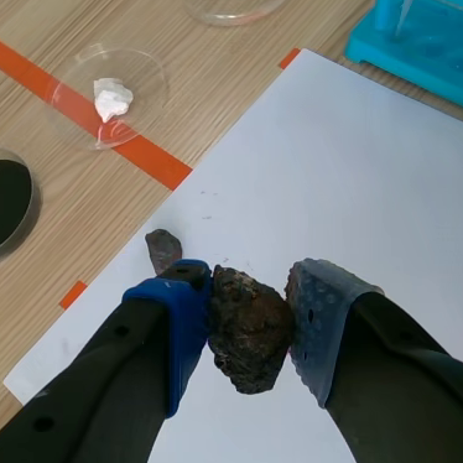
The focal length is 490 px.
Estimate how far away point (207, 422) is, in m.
0.261
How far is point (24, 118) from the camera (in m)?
0.367
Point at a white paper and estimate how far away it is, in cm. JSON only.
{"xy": [343, 171], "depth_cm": 29.6}
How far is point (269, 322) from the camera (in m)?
0.133
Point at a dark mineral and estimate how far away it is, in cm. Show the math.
Position in the image: (253, 323)
Opposite edges: (211, 329), (293, 331)
Size in pixels = √((293 - 211)² + (331 - 329)²) = 82 px
Actual size ≈ 2.3 cm
Distance = focal length × actual size / size in pixels = 490 × 2.3 / 82 = 13.7 cm
